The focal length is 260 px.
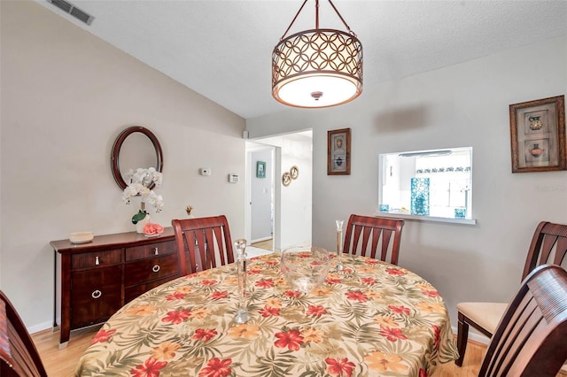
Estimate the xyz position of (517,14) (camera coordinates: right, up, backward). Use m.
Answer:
(1.53, 1.13, -1.69)

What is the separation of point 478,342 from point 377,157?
1790mm

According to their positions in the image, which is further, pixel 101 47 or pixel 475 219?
pixel 101 47

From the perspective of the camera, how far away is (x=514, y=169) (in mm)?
1976

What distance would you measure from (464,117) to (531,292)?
6.30 feet

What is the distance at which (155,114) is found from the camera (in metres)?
3.02

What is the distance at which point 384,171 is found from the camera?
274cm

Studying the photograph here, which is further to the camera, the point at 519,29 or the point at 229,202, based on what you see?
the point at 229,202

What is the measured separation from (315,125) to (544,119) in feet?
6.60

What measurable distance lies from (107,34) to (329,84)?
2457 millimetres

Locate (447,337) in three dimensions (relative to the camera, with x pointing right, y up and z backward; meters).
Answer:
(0.60, -0.54, -0.95)

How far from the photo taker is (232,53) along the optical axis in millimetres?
2500

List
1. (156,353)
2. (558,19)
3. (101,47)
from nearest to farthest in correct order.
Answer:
(156,353) < (558,19) < (101,47)

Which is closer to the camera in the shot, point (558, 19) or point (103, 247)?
point (558, 19)

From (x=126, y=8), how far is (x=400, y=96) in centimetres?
253

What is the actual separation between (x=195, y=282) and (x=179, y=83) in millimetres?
2744

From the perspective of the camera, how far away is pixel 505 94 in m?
2.03

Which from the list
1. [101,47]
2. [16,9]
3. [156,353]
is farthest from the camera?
[101,47]

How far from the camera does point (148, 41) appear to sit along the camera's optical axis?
8.18ft

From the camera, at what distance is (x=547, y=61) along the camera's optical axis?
187 cm

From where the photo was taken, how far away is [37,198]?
2260 mm

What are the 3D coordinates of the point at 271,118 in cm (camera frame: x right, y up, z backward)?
(-17, 100, -370)

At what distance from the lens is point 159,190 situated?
3062mm
